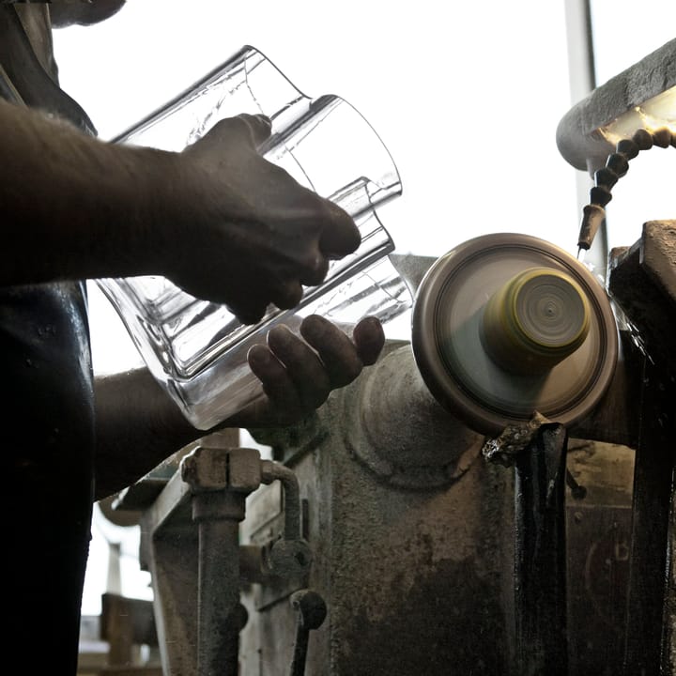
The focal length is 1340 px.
- How far does the camera sit from the spinning polishing wheel at pixel <514, 332>? Reply in plain English.
- Roughly 95.7 centimetres.
- Check whether the spinning polishing wheel at pixel <514, 332> measures more than 20 centimetres from side to side. (Y/N)
- N
- To grasp the yellow wheel center, what opening width is needed? Reply in plain English.
- Around 8.2 centimetres across.
